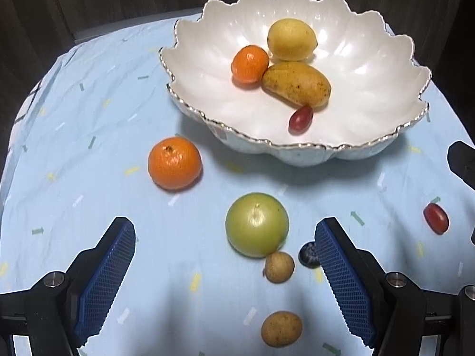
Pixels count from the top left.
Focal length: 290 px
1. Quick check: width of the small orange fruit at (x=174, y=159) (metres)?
0.047
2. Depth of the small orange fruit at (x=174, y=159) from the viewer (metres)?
0.244
